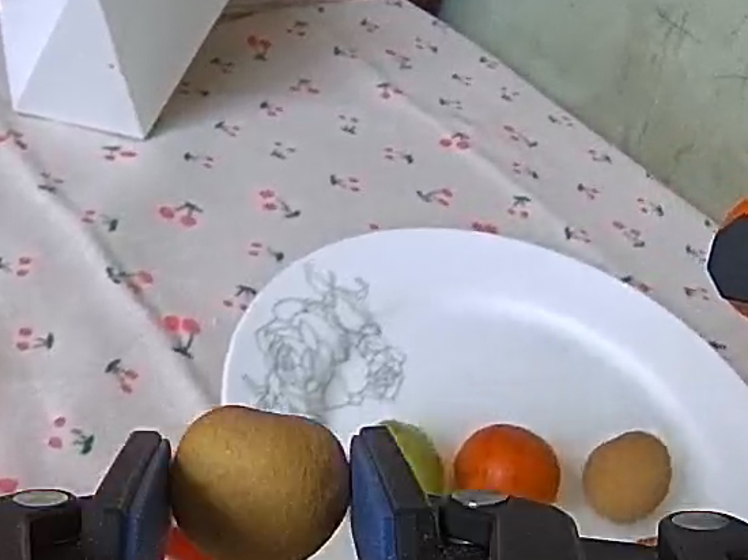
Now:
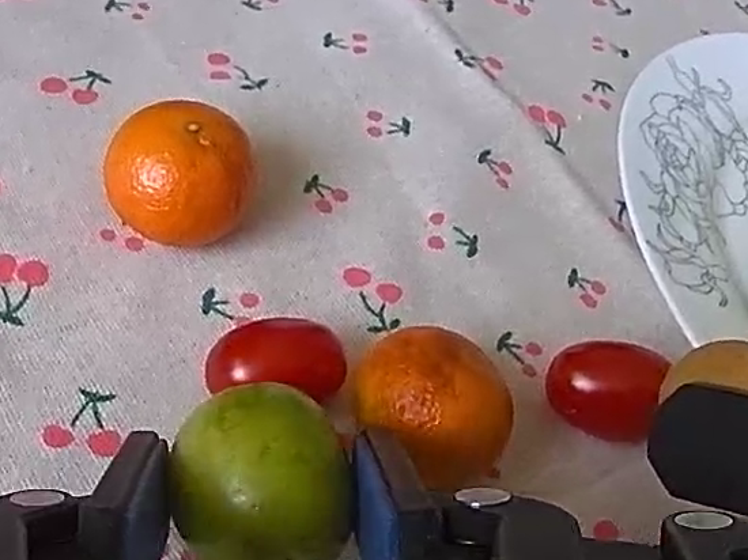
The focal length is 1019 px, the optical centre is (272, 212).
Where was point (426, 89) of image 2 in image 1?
[75, 305]
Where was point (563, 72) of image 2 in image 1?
[211, 280]
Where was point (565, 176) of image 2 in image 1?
[186, 378]
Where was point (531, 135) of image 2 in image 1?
[160, 343]
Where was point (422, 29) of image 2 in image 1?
[82, 249]
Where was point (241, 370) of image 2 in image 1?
out of view
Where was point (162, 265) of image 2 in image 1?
out of view
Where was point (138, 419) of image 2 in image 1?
out of view
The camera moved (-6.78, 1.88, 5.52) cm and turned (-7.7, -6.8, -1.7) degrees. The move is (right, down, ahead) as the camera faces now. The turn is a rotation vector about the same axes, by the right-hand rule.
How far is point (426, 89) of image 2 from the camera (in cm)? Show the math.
In image 1: (75, 305)
Lens distortion: small
Without the rotation = (75, 305) rotated by (7.7, 6.8, 1.7) degrees = (198, 163)
Shift in x = 198 - 426 = -228 px
Pixels from centre = 198 - 272 = -74 px
Depth = (focal length · move right - pixels from centre · move ahead) / shift = (1019 · (-6.78) - (-74) · 5.52) / (-228) = (-6908.82 - (-408.48)) / (-228) = -6500.34 / (-228) = 28.5 cm
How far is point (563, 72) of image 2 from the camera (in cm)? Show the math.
In image 1: (211, 280)
Lens distortion: too large to triangulate
Estimated depth ≈ 30.0 cm
